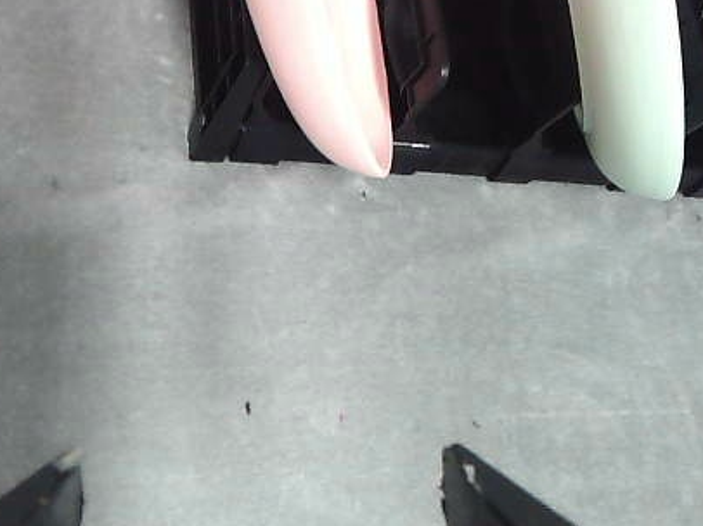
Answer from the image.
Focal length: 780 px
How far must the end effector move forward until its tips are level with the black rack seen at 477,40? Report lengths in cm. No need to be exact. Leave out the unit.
33
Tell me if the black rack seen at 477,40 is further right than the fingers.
Yes
